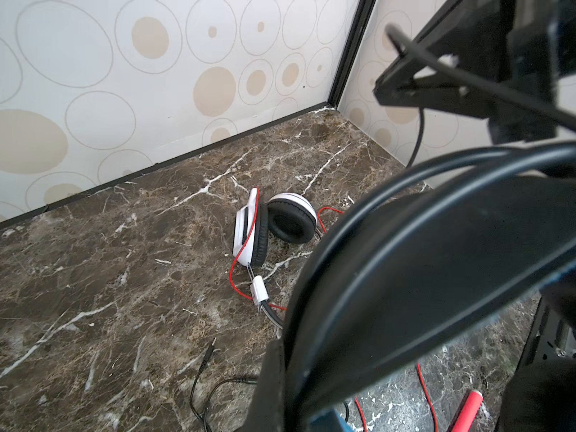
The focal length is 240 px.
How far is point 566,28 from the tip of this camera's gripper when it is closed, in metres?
0.184

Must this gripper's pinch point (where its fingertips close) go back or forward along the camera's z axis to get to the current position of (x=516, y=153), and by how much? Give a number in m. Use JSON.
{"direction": "back", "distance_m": 0.029}

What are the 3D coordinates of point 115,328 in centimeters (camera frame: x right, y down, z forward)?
(-24.7, 15.0, 34.7)

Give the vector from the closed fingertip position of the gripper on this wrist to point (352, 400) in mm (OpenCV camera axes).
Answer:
(94, 201, 257)

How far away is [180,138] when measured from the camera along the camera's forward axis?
553 mm

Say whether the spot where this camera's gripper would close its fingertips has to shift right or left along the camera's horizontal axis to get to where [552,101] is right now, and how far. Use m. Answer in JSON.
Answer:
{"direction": "right", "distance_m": 0.124}

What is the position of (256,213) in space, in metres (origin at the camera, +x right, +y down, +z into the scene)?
(-0.049, -0.004, 0.379)

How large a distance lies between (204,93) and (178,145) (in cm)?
12.4

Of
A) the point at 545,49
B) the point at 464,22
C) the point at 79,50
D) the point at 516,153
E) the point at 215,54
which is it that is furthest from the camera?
the point at 215,54

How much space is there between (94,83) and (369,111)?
0.691 metres

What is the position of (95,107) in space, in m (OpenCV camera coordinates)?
(-0.323, -0.171, 0.409)

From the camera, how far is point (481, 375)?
403 millimetres

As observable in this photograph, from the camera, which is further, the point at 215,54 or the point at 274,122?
the point at 274,122

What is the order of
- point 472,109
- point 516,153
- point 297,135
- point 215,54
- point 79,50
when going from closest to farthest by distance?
point 516,153 < point 472,109 < point 79,50 < point 215,54 < point 297,135

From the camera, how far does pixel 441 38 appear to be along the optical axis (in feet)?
0.452

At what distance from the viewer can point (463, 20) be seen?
127 mm

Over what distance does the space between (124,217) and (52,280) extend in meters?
0.129

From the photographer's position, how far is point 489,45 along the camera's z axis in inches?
5.01

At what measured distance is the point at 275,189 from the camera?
0.543 meters

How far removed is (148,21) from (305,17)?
347mm

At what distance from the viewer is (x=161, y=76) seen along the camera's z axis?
445 mm

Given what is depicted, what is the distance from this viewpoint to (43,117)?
0.371 m

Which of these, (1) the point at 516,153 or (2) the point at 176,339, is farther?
(2) the point at 176,339

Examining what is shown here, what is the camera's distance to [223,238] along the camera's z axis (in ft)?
1.494

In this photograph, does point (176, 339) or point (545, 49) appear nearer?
point (545, 49)

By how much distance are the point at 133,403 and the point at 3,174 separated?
387mm

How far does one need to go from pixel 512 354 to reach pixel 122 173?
822 mm
